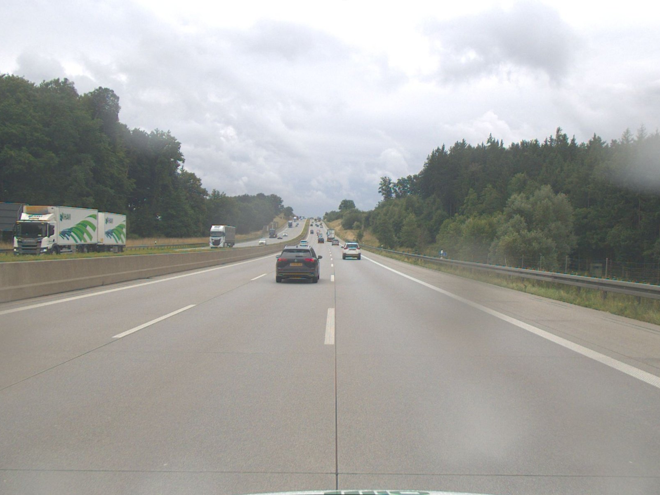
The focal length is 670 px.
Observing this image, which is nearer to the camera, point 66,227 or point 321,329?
point 321,329

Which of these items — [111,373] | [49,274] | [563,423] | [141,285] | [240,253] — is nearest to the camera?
[563,423]

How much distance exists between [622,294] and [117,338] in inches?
532

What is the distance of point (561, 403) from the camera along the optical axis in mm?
6675

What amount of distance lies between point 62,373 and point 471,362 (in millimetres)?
5167

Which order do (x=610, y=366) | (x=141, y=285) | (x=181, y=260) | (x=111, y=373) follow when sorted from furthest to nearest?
(x=181, y=260)
(x=141, y=285)
(x=610, y=366)
(x=111, y=373)

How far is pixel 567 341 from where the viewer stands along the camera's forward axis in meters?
11.0

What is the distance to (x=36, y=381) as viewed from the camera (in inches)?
295

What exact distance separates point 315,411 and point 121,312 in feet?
32.4

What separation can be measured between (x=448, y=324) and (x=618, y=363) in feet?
15.3

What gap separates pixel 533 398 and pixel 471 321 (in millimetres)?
7127

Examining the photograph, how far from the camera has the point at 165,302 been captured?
17.4 meters

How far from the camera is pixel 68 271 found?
849 inches

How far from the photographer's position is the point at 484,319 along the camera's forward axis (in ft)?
46.8

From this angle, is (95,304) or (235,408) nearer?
(235,408)

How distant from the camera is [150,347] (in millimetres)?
10045

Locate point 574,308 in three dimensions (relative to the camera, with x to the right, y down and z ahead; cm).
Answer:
(623, 149, 1685)

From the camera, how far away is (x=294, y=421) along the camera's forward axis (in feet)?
19.1

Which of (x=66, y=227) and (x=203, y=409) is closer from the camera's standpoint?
(x=203, y=409)

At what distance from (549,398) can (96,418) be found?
445cm

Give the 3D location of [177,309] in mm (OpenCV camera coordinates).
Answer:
(-3610, 1390, 15871)

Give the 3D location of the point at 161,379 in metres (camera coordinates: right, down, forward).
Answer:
(-1.92, 1.44, 7.65)

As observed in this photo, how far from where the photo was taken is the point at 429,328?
12462mm
